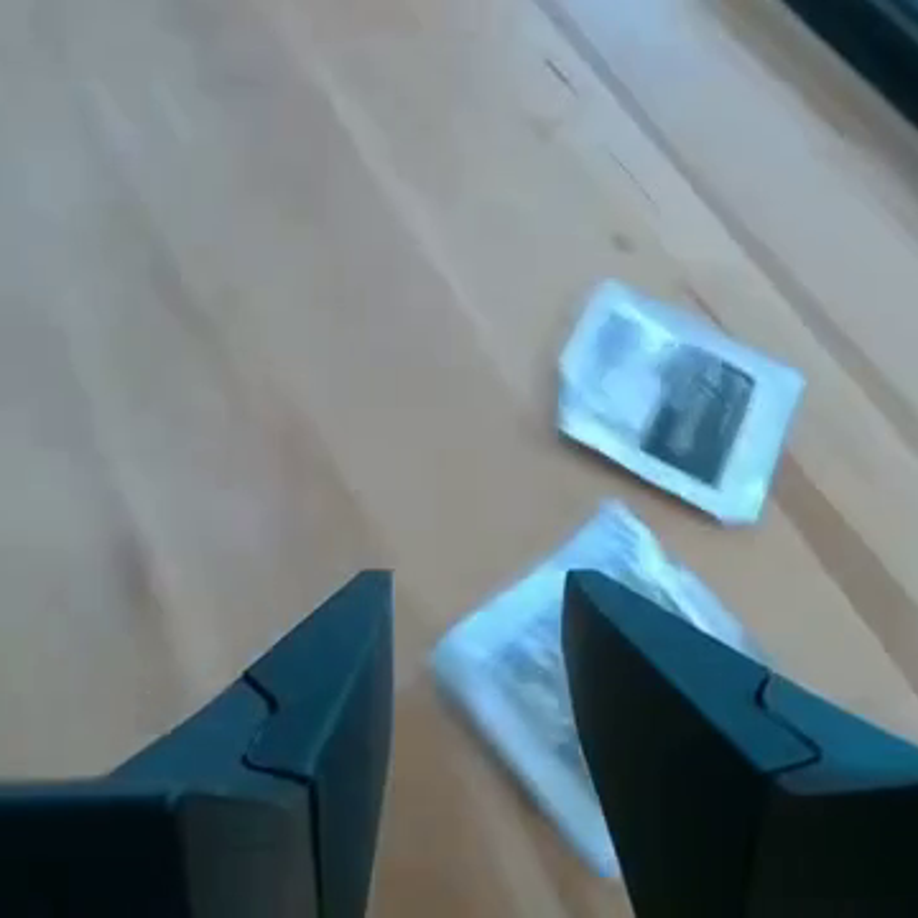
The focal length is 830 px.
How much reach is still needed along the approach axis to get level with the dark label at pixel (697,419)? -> about 3.8 inches
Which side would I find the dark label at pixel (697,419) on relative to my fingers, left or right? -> right
